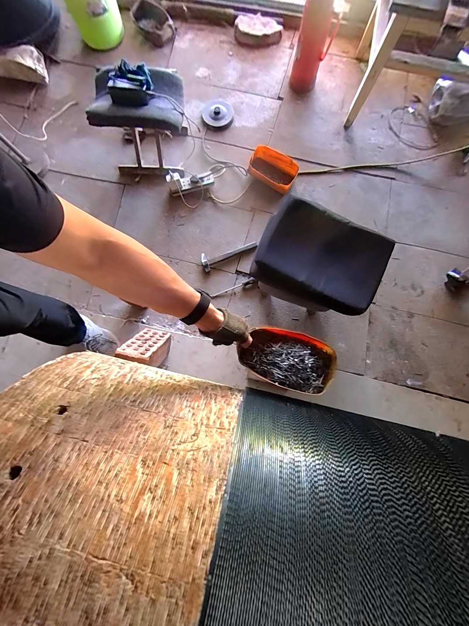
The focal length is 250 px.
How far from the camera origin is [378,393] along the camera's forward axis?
3.136 feet

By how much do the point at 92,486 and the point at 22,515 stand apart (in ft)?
0.26

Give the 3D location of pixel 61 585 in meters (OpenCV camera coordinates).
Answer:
(-0.193, 0.305, 0.266)

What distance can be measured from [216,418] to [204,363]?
590 millimetres

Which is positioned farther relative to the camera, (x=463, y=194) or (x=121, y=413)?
(x=463, y=194)

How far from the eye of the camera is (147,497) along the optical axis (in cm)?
31.8

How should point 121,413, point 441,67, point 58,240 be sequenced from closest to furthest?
point 58,240, point 121,413, point 441,67

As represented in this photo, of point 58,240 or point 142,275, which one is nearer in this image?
point 58,240

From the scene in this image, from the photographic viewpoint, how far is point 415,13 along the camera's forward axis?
77.9 cm

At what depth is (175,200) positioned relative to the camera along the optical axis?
110.8cm

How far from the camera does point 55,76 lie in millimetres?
1212

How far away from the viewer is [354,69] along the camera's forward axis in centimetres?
121.7

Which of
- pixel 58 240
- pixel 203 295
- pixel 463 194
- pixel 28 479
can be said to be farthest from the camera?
pixel 463 194

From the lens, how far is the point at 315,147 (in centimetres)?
117.4

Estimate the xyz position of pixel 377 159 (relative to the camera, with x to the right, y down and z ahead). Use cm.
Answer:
(66.5, -70.7, 118.5)

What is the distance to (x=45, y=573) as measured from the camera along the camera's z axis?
0.27 metres

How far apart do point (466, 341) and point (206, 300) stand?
1125 millimetres

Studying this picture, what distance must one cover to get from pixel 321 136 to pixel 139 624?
1596 millimetres

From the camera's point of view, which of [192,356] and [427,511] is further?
[192,356]

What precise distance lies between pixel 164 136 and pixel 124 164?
219 millimetres

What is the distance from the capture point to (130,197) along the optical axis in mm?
1170

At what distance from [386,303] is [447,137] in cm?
81.5

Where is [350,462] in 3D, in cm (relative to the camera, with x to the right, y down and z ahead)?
(18.8, 24.6, 39.5)
